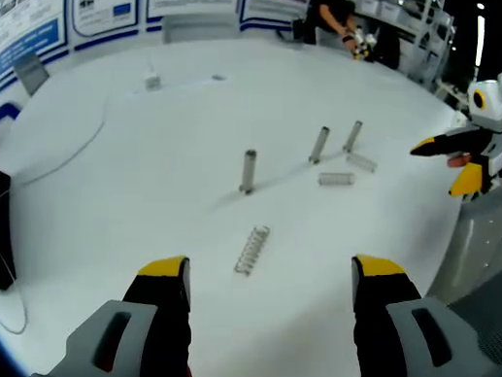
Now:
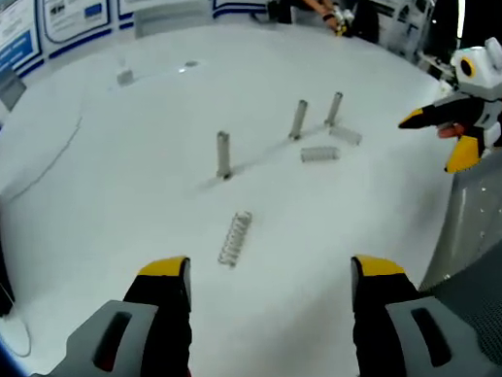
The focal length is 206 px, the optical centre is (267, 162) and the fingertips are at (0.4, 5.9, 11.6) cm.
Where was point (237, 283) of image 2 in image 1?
[251, 291]
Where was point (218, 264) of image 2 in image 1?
[234, 273]
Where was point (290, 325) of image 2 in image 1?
[297, 331]
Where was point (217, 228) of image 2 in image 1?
[236, 240]
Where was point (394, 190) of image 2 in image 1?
[402, 216]
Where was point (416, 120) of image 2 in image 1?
[427, 148]
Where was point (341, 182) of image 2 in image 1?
[354, 206]
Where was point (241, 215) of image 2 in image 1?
[259, 229]
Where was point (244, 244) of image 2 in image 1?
[260, 256]
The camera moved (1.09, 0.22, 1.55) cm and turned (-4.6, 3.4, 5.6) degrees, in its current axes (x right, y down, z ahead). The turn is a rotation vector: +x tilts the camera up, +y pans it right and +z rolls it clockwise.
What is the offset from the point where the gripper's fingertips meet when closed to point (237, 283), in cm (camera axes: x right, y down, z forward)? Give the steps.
In image 1: (251, 291)
Lens distortion: too large to triangulate
Depth by eye ~ 14.8 cm
Right of the camera ~ -2.5 cm
Down from the camera ~ 9.9 cm
From the fingertips = (right, down, depth) - fingertips = (-2.5, 9.9, 14.8) - (0.4, 5.9, 11.6) = (-2.9, 4.0, 3.2) cm
Between the fingers? no
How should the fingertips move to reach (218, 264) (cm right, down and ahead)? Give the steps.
In image 1: (234, 273)
Lens distortion: too large to triangulate
Depth by eye ~ 15.7 cm
Right of the camera ~ -4.1 cm
Down from the camera ~ 8.7 cm
From the fingertips = (right, down, depth) - fingertips = (-4.1, 8.7, 15.7) - (0.4, 5.9, 11.6) = (-4.5, 2.8, 4.1) cm
Between the fingers? no
